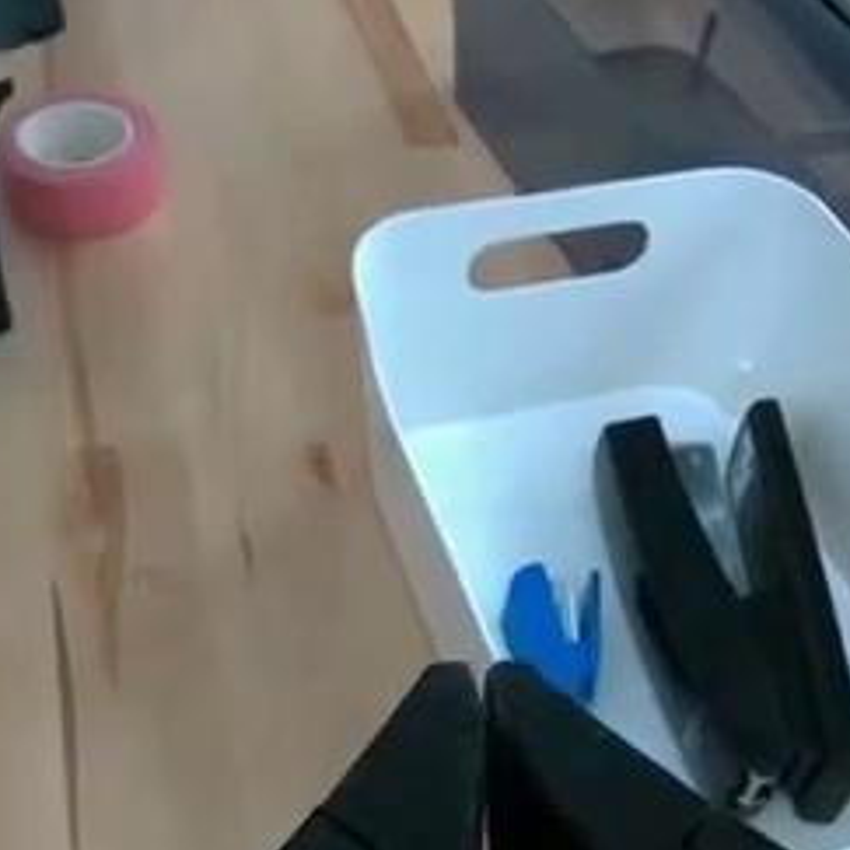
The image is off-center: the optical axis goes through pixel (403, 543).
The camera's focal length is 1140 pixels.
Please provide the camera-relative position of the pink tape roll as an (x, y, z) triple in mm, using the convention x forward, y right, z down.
(434, -121, -150)
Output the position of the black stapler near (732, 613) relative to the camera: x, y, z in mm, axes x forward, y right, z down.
(289, 86, 19)
